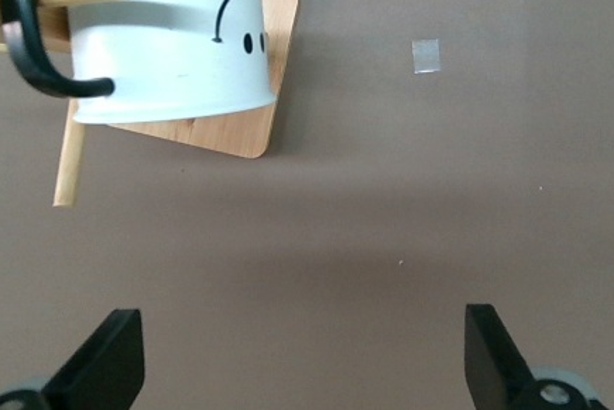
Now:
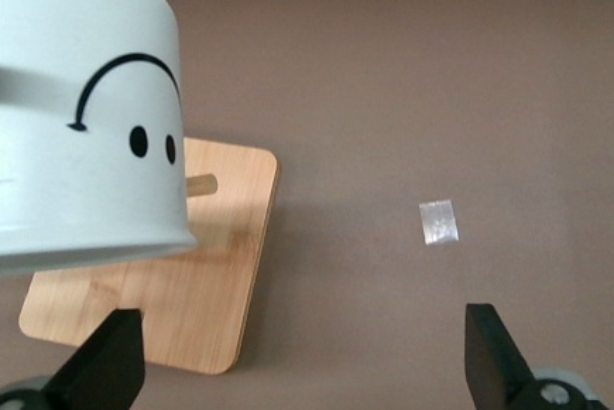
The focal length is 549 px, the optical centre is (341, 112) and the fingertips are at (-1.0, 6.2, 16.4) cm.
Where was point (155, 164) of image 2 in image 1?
[256, 55]
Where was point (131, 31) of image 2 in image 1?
out of view
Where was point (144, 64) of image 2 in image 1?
out of view
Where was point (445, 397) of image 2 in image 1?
[418, 182]
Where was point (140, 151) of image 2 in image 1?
[249, 49]
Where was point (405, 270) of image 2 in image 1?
[397, 91]
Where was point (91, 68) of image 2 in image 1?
[219, 0]
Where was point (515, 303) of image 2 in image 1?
[478, 120]
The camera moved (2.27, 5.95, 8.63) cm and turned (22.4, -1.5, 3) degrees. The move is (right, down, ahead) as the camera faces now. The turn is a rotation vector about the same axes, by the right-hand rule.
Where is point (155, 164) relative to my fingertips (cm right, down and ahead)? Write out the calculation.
In image 1: (256, 55)
Lens distortion: small
Corrected for the turn = (256, 55) rotated by (-22.4, 1.5, -3) degrees = (271, 278)
Shift in x = 271 - 155 = 116 px
Pixels from centre = 271 - 341 = -70 px
Depth = (focal length · move right - pixels from centre · move ahead) / shift = (549 · 2.27 - (-70) · 8.63) / 116 = (1246.23 - (-604.1)) / 116 = 1850.33 / 116 = 16.0 cm
Right of the camera = (x - centre x) · depth / focal length = (155 - 341) · 16.0 / 549 = -5.4 cm
Down from the camera = (y - centre y) · depth / focal length = (164 - 112) · 16.0 / 549 = 1.5 cm
Offset = (right, down, depth) - fingertips = (-5.4, 1.5, 16.0) - (-1.0, 6.2, 16.4) = (-4.4, -4.7, -0.4) cm
Is that point where the fingertips would close? no
